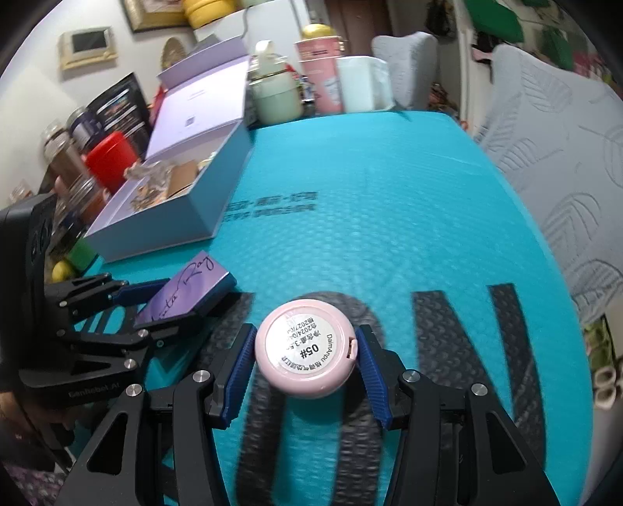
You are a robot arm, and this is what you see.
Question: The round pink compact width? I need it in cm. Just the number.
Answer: 4.7

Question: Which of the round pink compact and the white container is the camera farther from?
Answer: white container

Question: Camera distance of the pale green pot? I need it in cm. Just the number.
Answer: 37.9

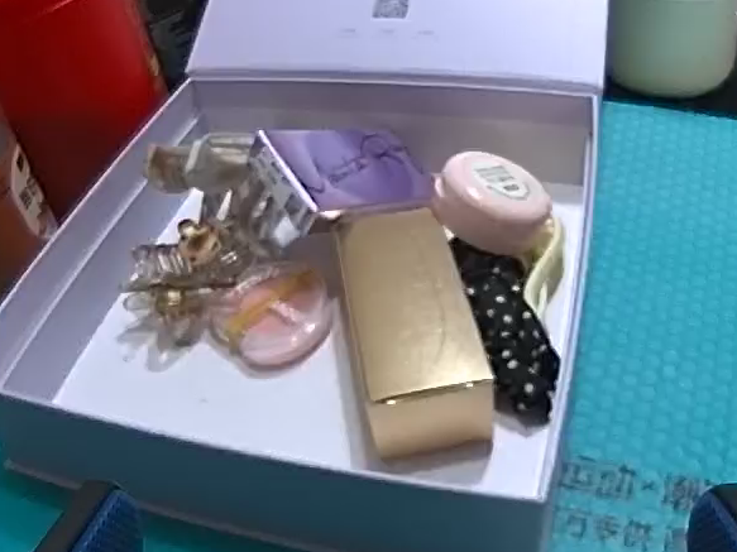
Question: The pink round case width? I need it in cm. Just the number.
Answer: 5.2

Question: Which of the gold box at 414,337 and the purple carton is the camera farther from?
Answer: purple carton

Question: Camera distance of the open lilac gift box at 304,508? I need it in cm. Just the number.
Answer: 24.1

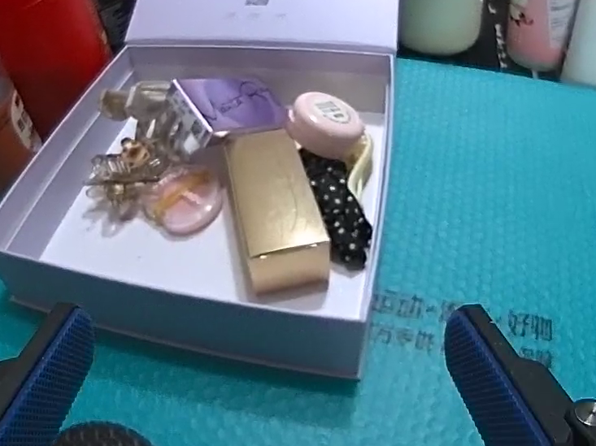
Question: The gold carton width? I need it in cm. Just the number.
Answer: 4.6

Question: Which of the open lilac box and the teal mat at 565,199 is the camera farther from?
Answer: teal mat

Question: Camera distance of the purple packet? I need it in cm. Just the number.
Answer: 34.7

